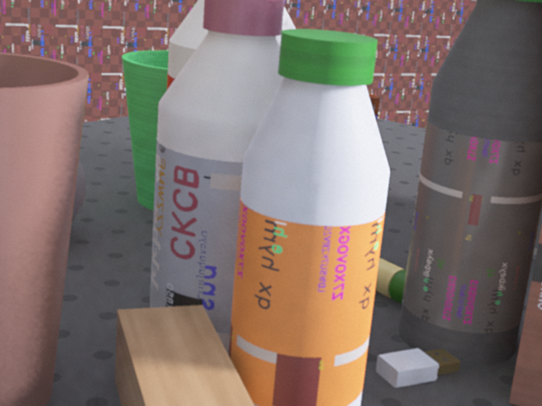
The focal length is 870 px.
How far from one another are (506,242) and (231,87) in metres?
0.125

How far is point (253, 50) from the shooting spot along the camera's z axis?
1.040 ft

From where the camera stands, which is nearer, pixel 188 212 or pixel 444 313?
pixel 188 212

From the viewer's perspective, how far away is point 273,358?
0.278 metres

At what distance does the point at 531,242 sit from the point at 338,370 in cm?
11.6

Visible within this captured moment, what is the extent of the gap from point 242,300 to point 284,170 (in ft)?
0.160

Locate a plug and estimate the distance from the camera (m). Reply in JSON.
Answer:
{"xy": [415, 366], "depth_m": 0.336}

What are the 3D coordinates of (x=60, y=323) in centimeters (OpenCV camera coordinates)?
(-8.8, 5.0, 36.4)

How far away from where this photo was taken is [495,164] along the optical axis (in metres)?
0.331

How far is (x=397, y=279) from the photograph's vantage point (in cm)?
40.7

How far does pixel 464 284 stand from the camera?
346 millimetres

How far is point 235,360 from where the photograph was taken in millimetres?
291

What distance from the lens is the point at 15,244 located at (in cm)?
26.4

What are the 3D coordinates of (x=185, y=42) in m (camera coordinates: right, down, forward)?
(-0.039, -0.074, 0.399)

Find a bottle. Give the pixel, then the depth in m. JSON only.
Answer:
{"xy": [310, 227], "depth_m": 0.262}

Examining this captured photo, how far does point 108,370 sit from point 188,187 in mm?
77

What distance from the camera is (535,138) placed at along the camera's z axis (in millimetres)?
330
